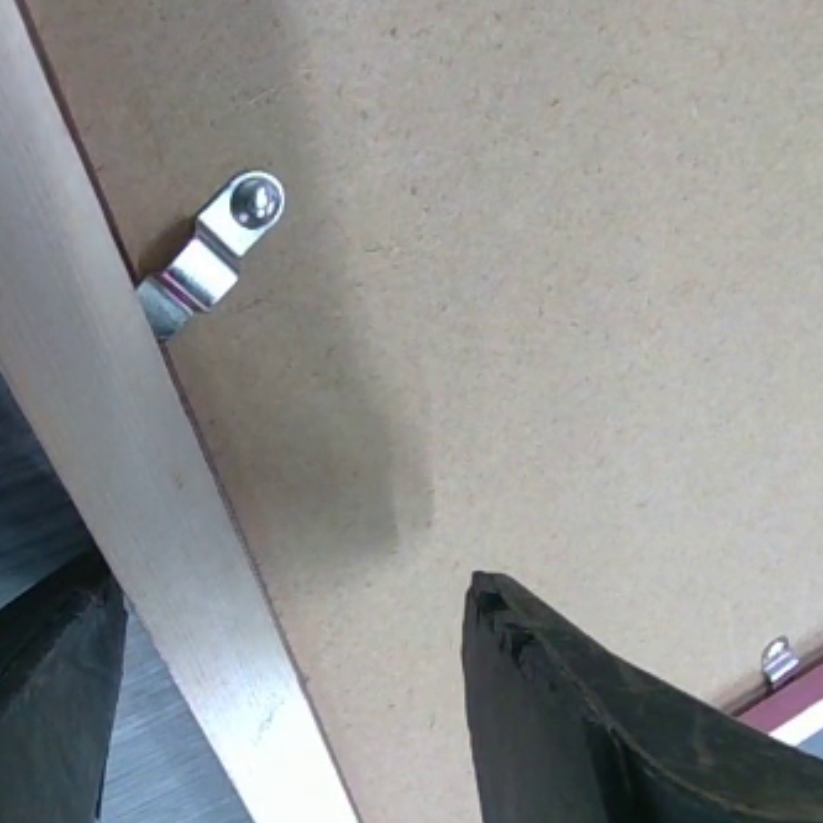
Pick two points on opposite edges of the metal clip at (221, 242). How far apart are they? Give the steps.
Actual span: about 2.2 cm
Edges: (152, 323), (276, 179)
Apparent span = sqrt((276 - 152)^2 + (323 - 179)^2) = 190 px
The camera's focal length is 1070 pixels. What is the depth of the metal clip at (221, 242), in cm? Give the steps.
Distance = focal length * actual span / apparent span = 1070 * 2.2 / 190 = 12.4 cm
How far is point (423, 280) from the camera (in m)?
0.14
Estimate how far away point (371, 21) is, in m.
0.12
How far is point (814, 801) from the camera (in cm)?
6.7
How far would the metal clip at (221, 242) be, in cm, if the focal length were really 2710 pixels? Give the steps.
Distance = focal length * actual span / apparent span = 2710 * 2.2 / 190 = 31.4 cm
